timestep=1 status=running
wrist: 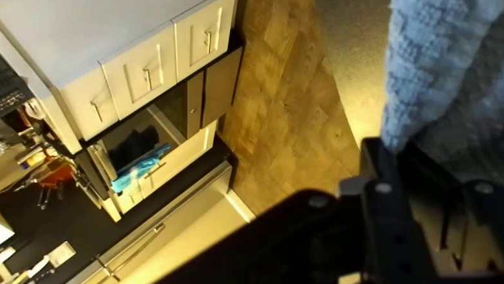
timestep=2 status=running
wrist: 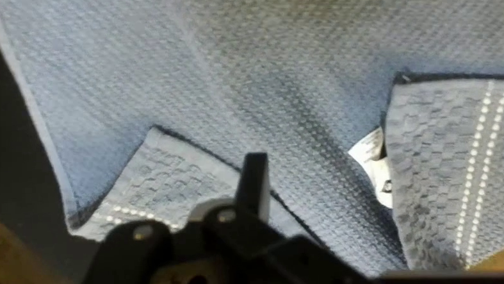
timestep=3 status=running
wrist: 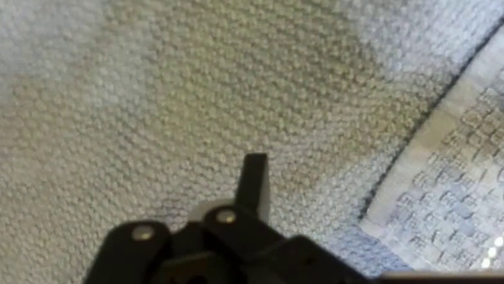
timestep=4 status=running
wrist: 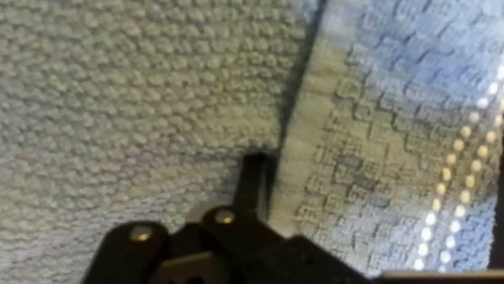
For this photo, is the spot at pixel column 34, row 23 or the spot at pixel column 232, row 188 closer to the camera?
The spot at pixel column 34, row 23.
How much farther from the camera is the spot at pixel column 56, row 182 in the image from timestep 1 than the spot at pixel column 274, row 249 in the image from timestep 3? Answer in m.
2.93 metres.
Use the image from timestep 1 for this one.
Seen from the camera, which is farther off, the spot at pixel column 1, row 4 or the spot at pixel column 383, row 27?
The spot at pixel column 1, row 4.
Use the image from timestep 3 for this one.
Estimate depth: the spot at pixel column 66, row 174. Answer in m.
Approximately 0.21 metres.
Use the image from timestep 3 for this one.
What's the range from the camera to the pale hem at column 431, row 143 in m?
Approximately 0.19 metres.
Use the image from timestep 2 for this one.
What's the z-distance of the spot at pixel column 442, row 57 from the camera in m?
Approximately 0.23 metres.
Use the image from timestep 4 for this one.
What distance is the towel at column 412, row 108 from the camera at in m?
Approximately 0.14 metres.
